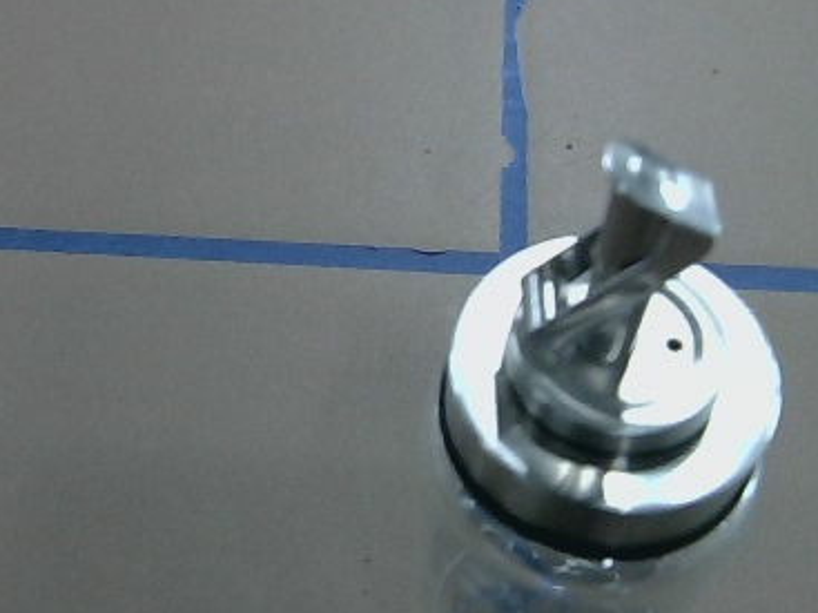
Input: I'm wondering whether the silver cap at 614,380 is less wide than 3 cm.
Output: no
